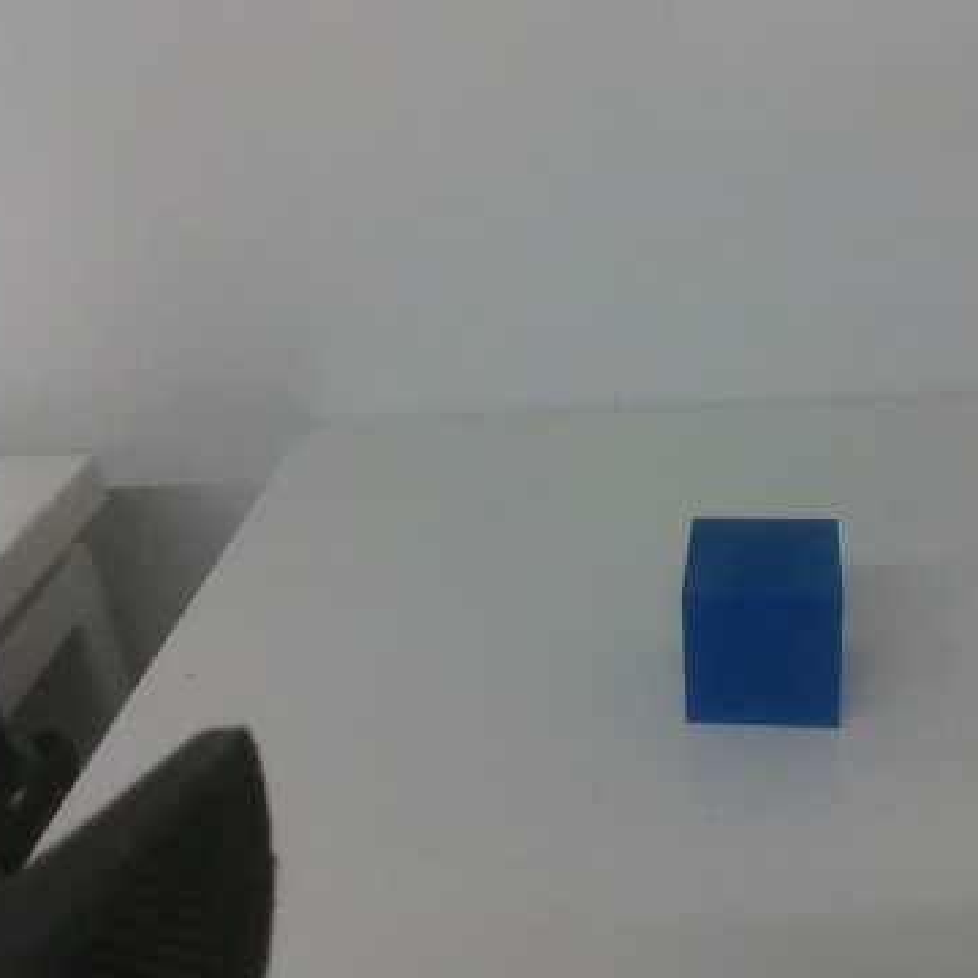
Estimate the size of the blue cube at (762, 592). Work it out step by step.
Real size ≈ 6.9 cm
Endpoints: (762, 520), (762, 723)
Size in pixels = 723 - 520 = 203 px
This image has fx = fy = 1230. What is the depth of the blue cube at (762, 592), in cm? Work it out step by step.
Depth = focal length × real size / size in pixels = 1230 × 6.9 / 203 = 41.8 cm
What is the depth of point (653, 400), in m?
0.655
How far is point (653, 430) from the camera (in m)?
0.634
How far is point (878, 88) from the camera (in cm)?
57.4
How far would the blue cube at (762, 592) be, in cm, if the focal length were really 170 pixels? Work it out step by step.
Depth = focal length × real size / size in pixels = 170 × 6.9 / 203 = 5.8 cm
